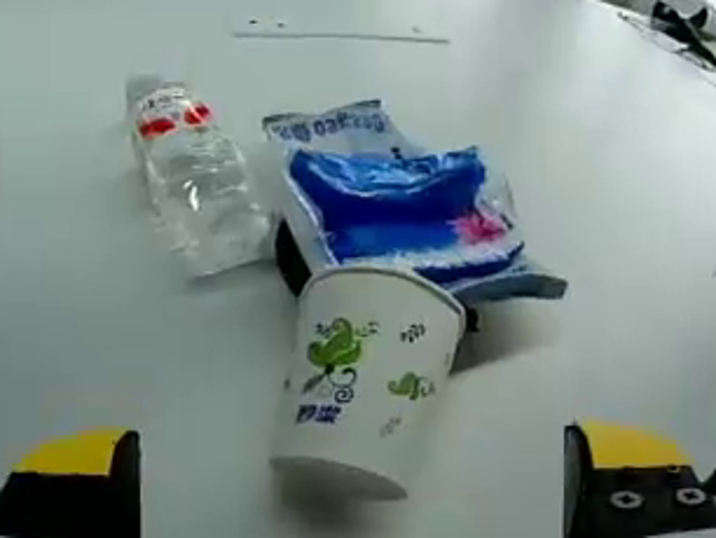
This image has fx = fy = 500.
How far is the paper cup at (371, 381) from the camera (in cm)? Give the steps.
True size ≈ 5.8 cm
Edges: (294, 357), (439, 402)
Apparent size = √((439 - 294)² + (402 - 357)²) = 152 px
Distance from the camera = focal length × true size / apparent size = 500 × 5.8 / 152 = 19.1 cm
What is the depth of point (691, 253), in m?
0.375
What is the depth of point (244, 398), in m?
0.211
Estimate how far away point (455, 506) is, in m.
0.188
